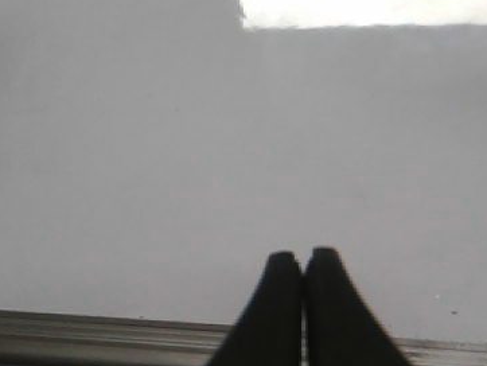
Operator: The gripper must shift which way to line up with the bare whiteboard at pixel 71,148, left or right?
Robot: The bare whiteboard at pixel 71,148 lies to the gripper's left.
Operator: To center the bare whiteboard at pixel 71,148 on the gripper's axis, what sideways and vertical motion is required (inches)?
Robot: To center the bare whiteboard at pixel 71,148 on the tool axis, the gripper moves 4.0 inches left and 1.8 inches down.
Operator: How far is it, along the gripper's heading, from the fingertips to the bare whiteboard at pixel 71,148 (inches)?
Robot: The approach-axis offset between the TCP and the bare whiteboard at pixel 71,148 is 6.9 inches.
